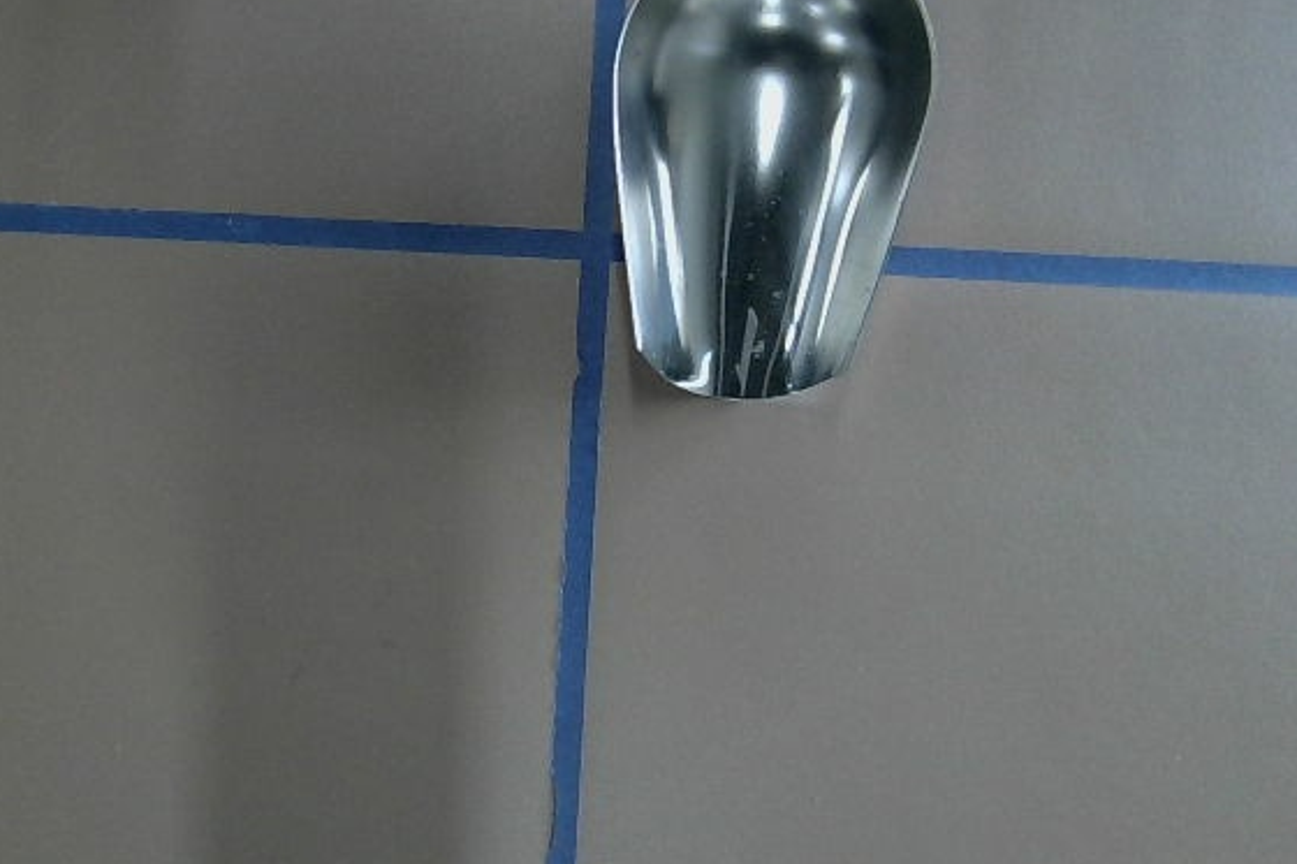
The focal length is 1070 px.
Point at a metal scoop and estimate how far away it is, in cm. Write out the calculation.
Position in the image: (774, 52)
Endpoints: (617, 115), (922, 115)
Apparent size = 922 − 617 = 305 px
True size ≈ 9.3 cm
Distance = focal length × true size / apparent size = 1070 × 9.3 / 305 = 32.6 cm
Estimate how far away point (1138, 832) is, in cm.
35.4
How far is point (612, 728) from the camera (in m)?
0.360
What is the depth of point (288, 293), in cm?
36.8
